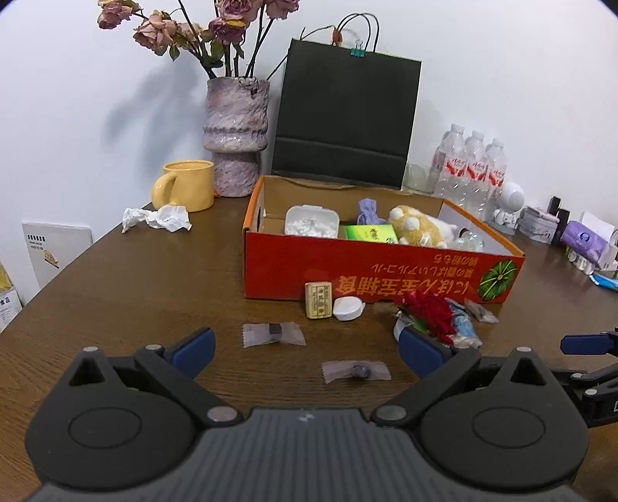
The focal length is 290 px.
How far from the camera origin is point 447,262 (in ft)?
0.883

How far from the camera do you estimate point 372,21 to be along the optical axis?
18.50 inches

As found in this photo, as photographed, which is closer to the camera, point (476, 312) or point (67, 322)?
point (67, 322)

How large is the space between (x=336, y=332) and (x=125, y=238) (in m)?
0.321

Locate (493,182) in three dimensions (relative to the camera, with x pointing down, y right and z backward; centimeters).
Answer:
(-18.7, 45.3, -58.1)

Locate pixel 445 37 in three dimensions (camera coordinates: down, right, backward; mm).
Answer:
(-524, 324, -471)

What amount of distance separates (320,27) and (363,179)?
1.197ft

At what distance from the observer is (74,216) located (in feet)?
2.244

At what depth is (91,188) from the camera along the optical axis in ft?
2.124

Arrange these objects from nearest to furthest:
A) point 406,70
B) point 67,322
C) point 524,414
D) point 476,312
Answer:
point 524,414 < point 67,322 < point 476,312 < point 406,70

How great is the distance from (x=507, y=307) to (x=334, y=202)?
0.310 meters

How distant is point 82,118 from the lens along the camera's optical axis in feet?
1.811

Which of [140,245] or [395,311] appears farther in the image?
[140,245]

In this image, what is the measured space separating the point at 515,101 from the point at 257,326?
808mm

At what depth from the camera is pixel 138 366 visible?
7.8 cm

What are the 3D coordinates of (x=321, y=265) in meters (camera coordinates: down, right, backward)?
(0.006, 0.013, -0.259)

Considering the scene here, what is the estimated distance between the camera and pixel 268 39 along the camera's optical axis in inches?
19.51

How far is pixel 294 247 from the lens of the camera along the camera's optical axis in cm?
24.8

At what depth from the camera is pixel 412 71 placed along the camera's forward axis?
0.431 meters

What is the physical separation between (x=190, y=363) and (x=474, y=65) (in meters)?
0.791

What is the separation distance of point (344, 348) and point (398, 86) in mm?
474

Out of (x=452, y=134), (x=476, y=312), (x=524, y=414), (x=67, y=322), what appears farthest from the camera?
(x=452, y=134)

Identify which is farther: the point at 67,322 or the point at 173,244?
the point at 173,244
